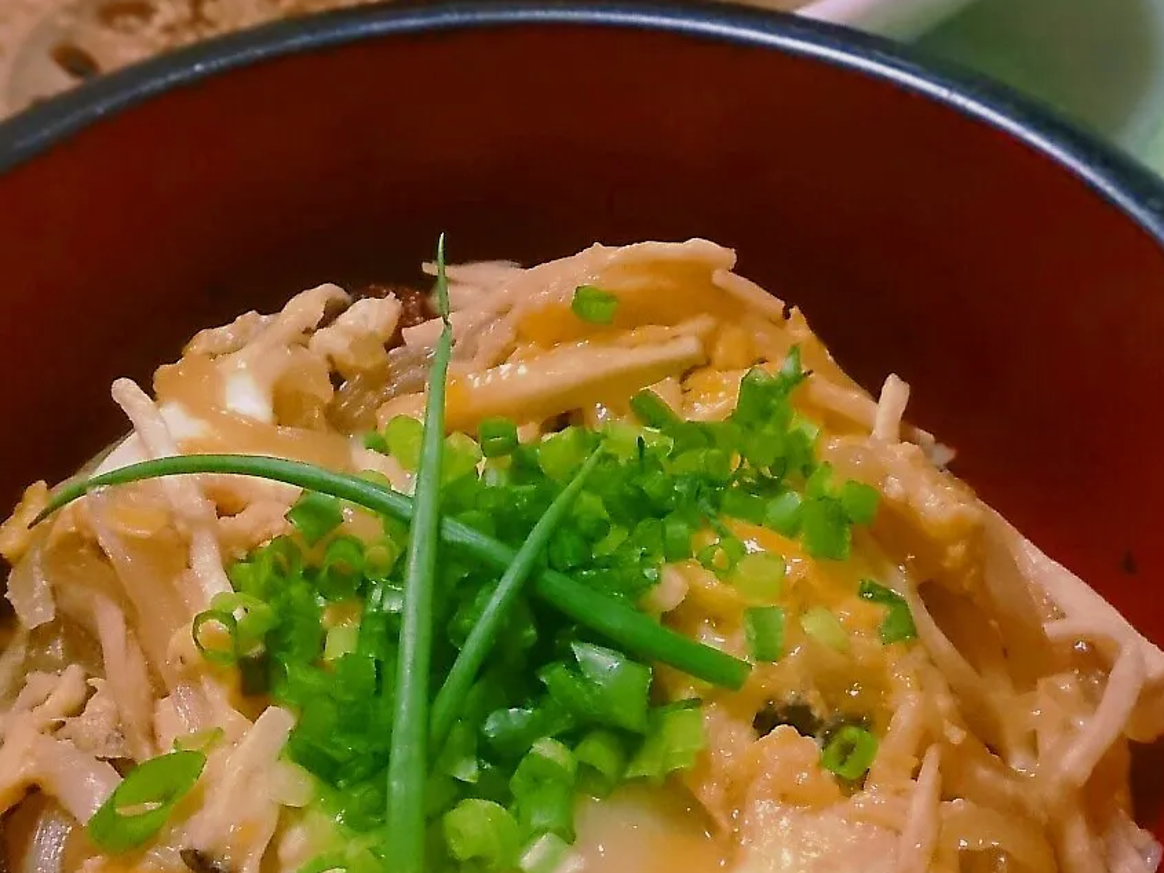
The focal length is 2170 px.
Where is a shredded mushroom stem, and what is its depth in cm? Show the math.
Position in the image: (554, 383)
Edges: (378, 419), (700, 350)
Span in the image = √((700 - 378)² + (419 - 350)²) = 329 px
Actual span ≈ 3.3 cm
Distance = focal length · actual span / span in the image = 2170 · 3.3 / 329 = 21.8 cm
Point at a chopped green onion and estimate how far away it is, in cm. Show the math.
Position in the image: (451, 533)
Edges: (70, 484), (743, 665)
Span in the image = √((743 - 70)² + (665 - 484)²) = 697 px
Actual span ≈ 6.1 cm
Distance = focal length · actual span / span in the image = 2170 · 6.1 / 697 = 19.0 cm
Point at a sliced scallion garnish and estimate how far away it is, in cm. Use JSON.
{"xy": [418, 632], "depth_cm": 18.3}
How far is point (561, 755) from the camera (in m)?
0.186
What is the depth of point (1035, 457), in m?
0.239
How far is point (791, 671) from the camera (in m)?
0.194
